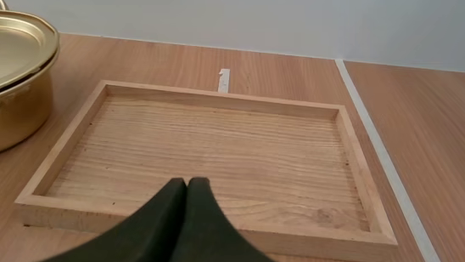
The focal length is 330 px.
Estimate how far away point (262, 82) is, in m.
0.42
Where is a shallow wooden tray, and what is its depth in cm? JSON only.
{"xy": [232, 146], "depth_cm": 30.7}
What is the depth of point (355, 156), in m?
0.29
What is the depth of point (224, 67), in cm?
44.1
